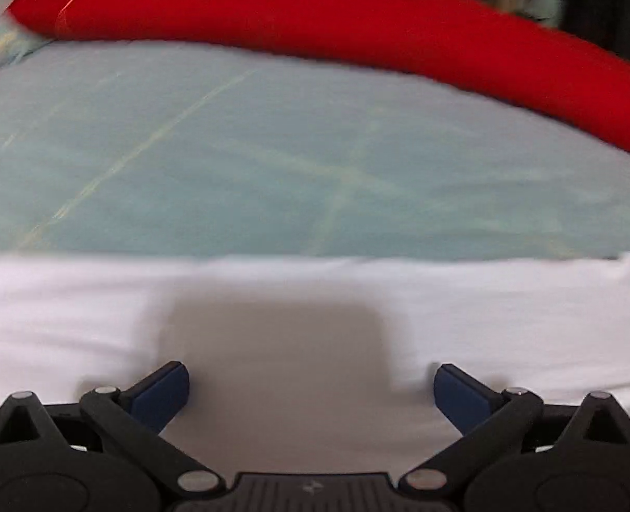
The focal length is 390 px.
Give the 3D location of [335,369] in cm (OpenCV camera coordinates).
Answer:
(0.8, 4.5, 14.9)

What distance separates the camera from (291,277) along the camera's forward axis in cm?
18.4

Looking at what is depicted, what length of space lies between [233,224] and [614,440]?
197 millimetres

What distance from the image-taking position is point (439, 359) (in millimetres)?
156

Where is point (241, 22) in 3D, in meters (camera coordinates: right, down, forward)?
(-0.096, -0.310, 0.441)

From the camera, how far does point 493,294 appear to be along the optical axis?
0.186 metres

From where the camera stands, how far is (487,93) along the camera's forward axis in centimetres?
42.8

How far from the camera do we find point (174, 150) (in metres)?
0.265

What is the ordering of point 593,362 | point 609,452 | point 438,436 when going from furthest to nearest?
point 593,362, point 438,436, point 609,452

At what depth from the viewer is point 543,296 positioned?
0.188m

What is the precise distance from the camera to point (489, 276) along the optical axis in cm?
19.6

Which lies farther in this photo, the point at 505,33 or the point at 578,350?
the point at 505,33

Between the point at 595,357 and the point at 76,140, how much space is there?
39.3 cm

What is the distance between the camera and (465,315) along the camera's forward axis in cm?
17.5

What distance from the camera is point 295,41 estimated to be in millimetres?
437

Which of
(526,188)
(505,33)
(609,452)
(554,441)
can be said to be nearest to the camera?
(609,452)

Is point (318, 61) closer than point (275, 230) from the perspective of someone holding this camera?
No

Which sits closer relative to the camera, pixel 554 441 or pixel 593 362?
pixel 554 441

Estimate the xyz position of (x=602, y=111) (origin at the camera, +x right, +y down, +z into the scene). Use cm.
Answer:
(37.9, -19.6, 38.2)

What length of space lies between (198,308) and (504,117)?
423mm

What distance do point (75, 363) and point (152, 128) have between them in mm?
220

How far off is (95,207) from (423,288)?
194 millimetres

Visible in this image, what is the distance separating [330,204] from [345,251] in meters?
0.042
